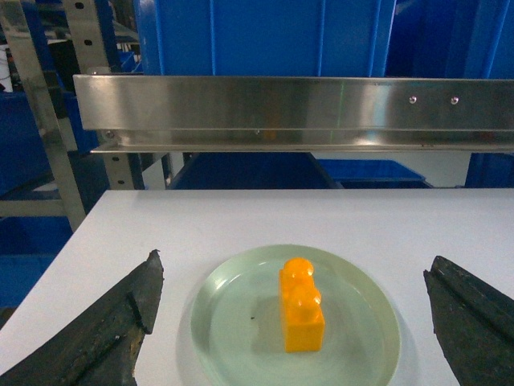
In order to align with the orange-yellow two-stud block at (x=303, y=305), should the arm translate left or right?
right

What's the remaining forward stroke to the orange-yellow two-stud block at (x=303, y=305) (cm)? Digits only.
10.4

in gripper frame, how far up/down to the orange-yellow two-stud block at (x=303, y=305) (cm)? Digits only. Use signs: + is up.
-13.3

